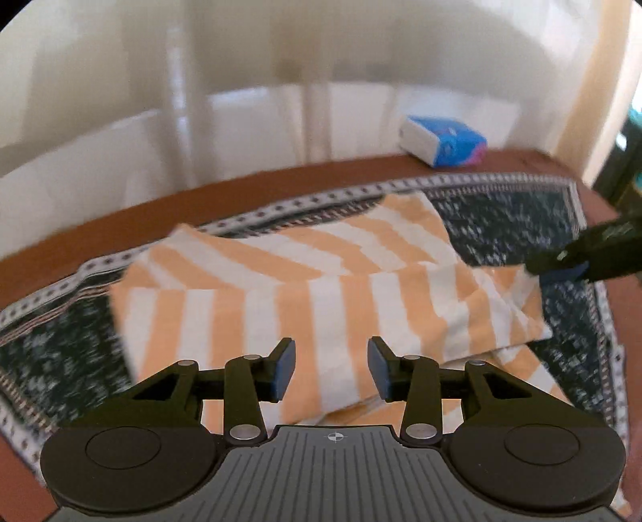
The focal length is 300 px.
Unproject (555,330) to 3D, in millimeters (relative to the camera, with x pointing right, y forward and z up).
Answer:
(243, 254, -63)

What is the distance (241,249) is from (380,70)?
0.34 meters

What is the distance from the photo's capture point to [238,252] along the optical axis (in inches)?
10.85

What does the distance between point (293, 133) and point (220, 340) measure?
11.95 inches

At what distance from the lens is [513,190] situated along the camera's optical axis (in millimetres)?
440

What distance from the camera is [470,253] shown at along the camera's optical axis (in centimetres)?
31.6

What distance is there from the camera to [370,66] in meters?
0.36

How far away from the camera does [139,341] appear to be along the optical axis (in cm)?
19.2

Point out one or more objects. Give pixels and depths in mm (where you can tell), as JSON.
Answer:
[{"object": "brown table", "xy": [120, 225], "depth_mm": 300}, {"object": "blue tissue pack", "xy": [443, 141], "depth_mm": 397}, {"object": "dark patterned cloth", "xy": [60, 353]}, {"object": "orange-and-white striped garment", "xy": [321, 289], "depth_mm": 231}]

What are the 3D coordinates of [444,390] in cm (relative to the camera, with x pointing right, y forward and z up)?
(3.7, 8.7, -3.8)

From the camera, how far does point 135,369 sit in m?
0.17

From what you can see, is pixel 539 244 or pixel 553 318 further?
pixel 539 244

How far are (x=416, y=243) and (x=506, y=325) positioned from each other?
0.393 feet

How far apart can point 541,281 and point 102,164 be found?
0.47 metres

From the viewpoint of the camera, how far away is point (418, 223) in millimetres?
309

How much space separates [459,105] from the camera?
469 mm

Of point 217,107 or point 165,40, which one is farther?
point 217,107

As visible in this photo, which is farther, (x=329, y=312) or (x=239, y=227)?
(x=239, y=227)
